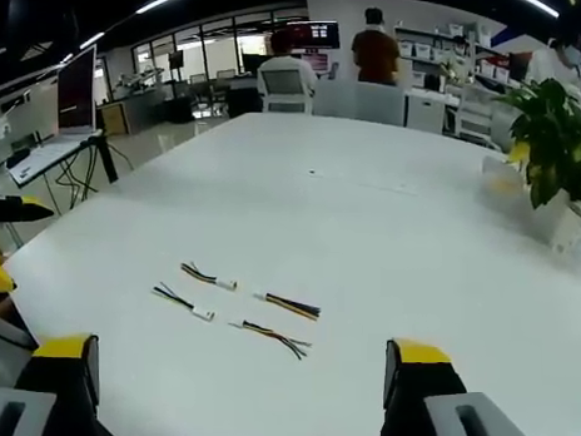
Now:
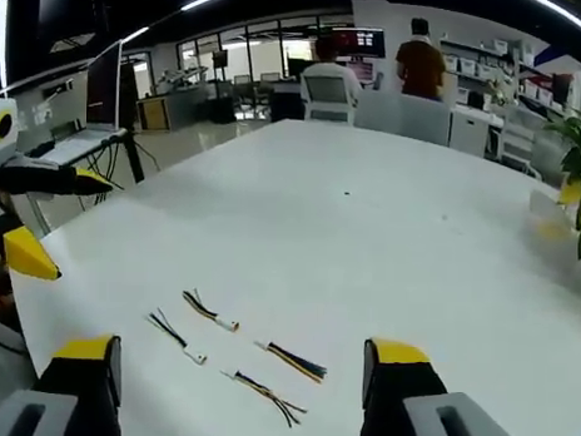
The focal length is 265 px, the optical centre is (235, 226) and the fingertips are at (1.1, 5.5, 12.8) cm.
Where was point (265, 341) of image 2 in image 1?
[262, 293]
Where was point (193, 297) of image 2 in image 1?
[191, 267]
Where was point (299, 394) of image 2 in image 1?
[299, 331]
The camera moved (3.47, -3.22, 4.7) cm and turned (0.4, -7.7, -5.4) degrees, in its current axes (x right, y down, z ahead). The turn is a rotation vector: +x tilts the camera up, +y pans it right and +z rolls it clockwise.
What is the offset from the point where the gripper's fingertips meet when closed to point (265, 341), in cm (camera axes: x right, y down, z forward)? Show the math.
Match in image 1: (262, 293)
Lens distortion: too large to triangulate
Depth by eye ≈ 25.9 cm
Right of the camera ≈ 3.1 cm
Down from the camera ≈ 12.1 cm
Offset = (right, down, depth) - fingertips = (3.1, 12.1, 25.9) - (1.1, 5.5, 12.8) = (2.0, 6.6, 13.1) cm
Would the fingertips close on that exact spot? no
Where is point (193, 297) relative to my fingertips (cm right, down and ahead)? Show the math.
Match in image 1: (191, 267)
Lens distortion: too large to triangulate
Depth by eye ≈ 32.3 cm
Right of the camera ≈ -5.3 cm
Down from the camera ≈ 8.9 cm
Offset = (right, down, depth) - fingertips = (-5.3, 8.9, 32.3) - (1.1, 5.5, 12.8) = (-6.4, 3.4, 19.5) cm
Would the fingertips close on that exact spot? no
